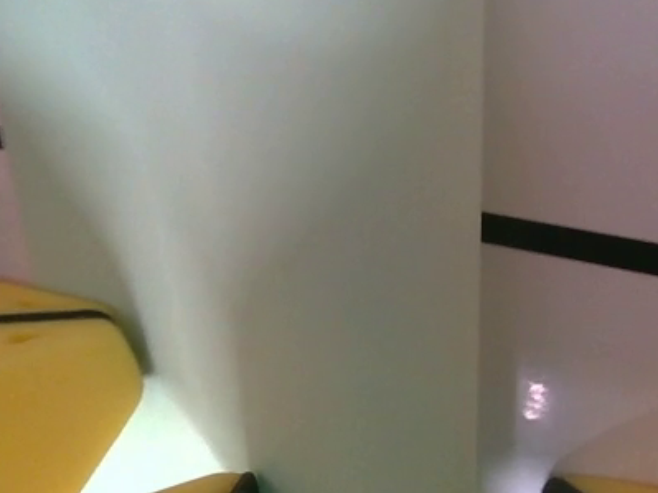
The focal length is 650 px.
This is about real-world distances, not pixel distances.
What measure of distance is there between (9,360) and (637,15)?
9.2 cm

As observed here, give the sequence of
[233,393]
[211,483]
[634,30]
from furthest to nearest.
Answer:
[233,393] → [211,483] → [634,30]

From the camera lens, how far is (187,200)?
99mm

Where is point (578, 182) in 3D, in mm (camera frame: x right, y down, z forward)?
(29, -7, 73)

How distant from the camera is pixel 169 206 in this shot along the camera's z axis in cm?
10.1

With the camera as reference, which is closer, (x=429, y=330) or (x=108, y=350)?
(x=429, y=330)

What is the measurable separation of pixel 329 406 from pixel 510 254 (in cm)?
3.6

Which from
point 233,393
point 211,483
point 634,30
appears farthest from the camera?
point 233,393

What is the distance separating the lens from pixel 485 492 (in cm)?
9.1

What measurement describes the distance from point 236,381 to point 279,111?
0.044 m

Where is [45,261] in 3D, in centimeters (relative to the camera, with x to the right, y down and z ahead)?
(-5.0, 0.3, 12.0)

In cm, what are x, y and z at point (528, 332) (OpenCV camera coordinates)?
(2.5, 1.1, 8.1)

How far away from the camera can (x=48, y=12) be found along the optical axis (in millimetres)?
102

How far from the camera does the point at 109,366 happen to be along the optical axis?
109 mm

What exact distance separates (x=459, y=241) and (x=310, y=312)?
2.5 centimetres

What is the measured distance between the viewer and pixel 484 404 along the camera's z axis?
0.087 meters

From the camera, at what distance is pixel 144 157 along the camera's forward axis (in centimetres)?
10.1

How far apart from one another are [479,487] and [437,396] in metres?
0.016

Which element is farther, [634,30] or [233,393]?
[233,393]

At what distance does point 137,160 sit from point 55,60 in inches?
0.79

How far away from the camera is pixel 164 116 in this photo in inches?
3.79

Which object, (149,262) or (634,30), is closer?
(634,30)

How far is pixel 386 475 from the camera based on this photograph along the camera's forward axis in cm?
9.6
